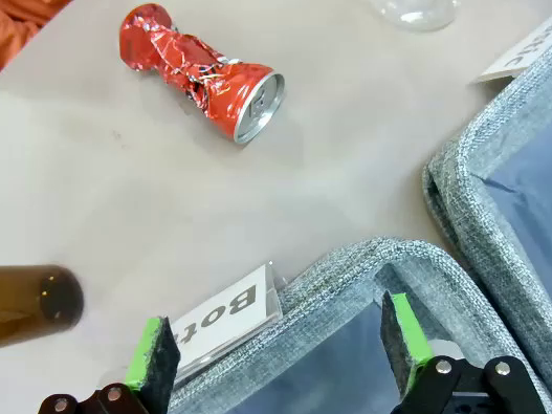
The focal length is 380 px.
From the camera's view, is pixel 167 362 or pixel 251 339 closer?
pixel 167 362

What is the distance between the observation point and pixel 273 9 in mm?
273

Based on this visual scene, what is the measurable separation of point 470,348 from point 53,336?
303 mm

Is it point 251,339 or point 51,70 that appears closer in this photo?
point 251,339

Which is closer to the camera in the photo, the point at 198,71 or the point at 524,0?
the point at 198,71

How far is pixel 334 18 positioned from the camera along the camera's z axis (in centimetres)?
26.7

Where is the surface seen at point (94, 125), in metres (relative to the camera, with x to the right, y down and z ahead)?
(-0.146, -0.067, 0.279)

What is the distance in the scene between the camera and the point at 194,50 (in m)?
0.234

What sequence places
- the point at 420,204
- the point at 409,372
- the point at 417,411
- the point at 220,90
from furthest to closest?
the point at 420,204
the point at 220,90
the point at 409,372
the point at 417,411

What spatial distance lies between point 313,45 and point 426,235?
15.9 centimetres

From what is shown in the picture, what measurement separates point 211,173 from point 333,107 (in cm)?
9.8

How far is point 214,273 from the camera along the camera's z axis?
0.255m

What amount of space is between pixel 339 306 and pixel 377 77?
0.162m

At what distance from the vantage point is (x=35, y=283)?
0.217 meters

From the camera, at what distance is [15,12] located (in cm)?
34.5

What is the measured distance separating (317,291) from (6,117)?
0.329 meters

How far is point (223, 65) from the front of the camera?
227 mm

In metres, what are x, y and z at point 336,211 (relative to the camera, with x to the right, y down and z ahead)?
(0.040, 0.003, 0.250)

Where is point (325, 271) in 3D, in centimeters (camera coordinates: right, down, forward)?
(2.6, 3.4, 19.9)

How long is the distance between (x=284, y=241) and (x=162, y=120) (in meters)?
0.128

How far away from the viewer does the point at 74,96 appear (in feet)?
0.937

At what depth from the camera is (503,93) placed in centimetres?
16.0

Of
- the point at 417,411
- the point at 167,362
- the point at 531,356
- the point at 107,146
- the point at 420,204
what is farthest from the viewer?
the point at 107,146
